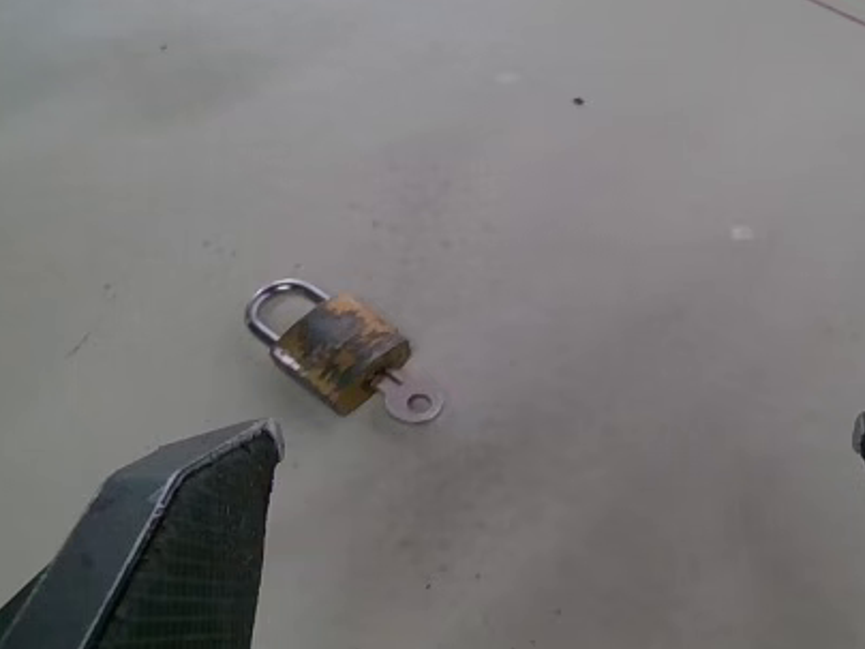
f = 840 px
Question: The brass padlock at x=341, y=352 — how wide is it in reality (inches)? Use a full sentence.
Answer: The true width of the brass padlock at x=341, y=352 is 1.0 in.

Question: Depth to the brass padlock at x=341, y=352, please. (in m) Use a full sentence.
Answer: The brass padlock at x=341, y=352 lies at roughly 0.195 m from the camera.

